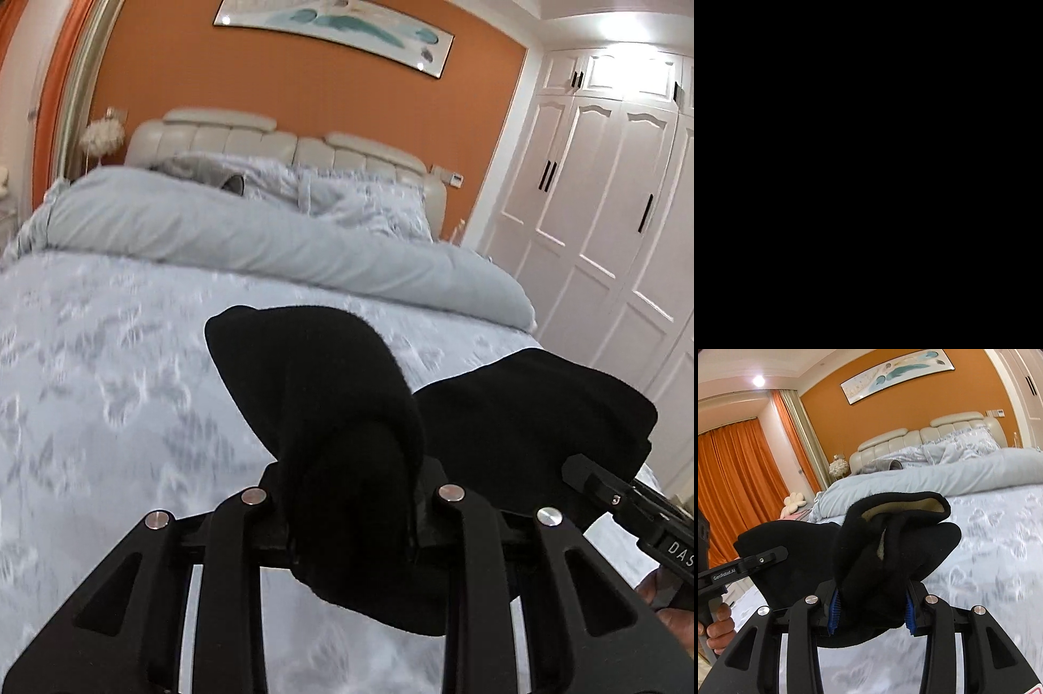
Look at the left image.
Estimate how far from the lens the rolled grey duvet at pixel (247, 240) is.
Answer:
83.3 cm.
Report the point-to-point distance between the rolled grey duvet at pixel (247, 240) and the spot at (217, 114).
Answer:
118.1 cm.
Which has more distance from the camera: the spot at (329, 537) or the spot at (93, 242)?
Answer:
The spot at (93, 242).
